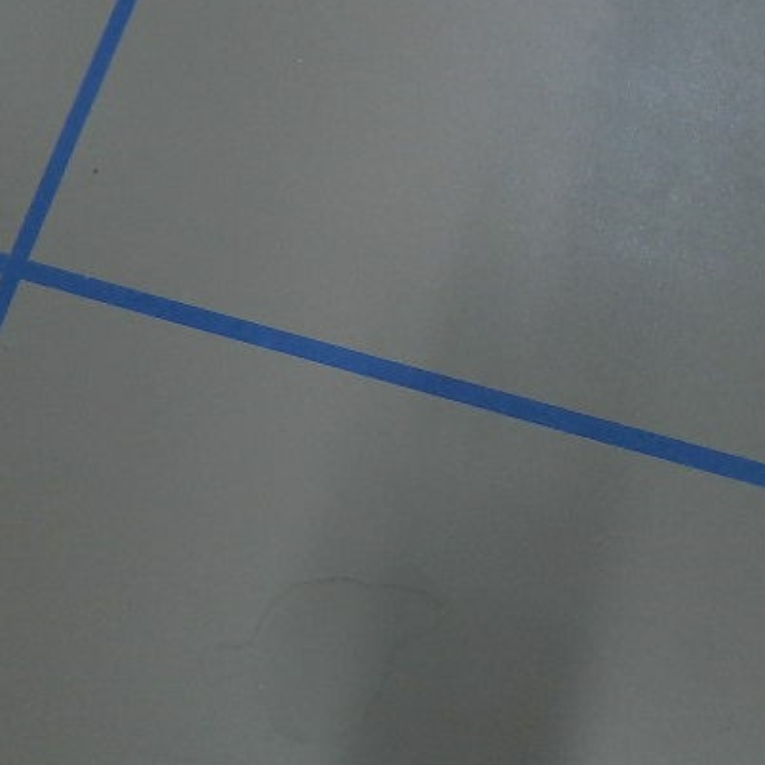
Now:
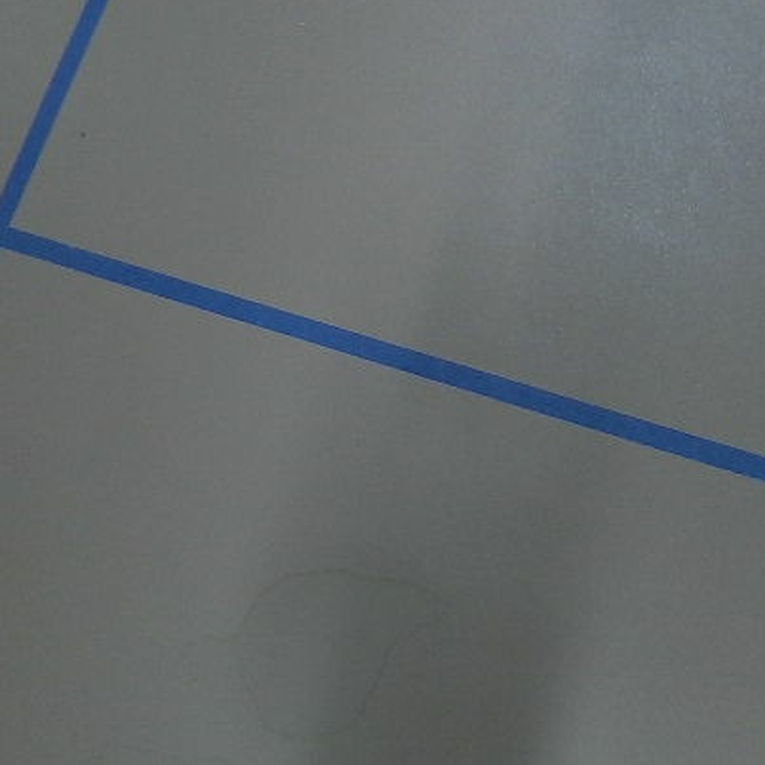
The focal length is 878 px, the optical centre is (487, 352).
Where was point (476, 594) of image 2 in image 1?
[478, 598]
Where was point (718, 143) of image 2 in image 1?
[698, 161]
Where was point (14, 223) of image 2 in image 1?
[33, 256]
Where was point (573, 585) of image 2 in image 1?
[570, 587]
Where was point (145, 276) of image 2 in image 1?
[157, 304]
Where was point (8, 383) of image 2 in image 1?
[30, 408]
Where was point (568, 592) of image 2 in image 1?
[565, 594]
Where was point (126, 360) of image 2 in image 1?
[141, 383]
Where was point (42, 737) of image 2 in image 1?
[69, 744]
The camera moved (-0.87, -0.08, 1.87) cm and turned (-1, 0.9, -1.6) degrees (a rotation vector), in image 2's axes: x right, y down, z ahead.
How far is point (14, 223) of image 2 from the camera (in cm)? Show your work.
In image 1: (33, 256)
Lens distortion: small
Without the rotation = (33, 256) rotated by (1, -0.9, 1.6) degrees = (17, 227)
Disparity in y = 227 − 223 = 4 px, too small to triangulate
Depth ≈ 40.3 cm
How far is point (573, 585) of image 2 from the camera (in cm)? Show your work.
In image 1: (570, 587)
Lens distortion: small
Without the rotation = (570, 587) rotated by (1, -0.9, 1.6) degrees = (549, 572)
Disparity in x = 549 − 573 = -24 px
Pixels from centre = 549 − 487 = 62 px
Depth = (focal length × move right − pixels from centre × move ahead) ÷ disparity = (878 × (-0.87) − 62 × 1.87) ÷ (-24) = (-763.86 − 115.94) ÷ (-24) = -879.8 ÷ (-24) = 36.7 cm
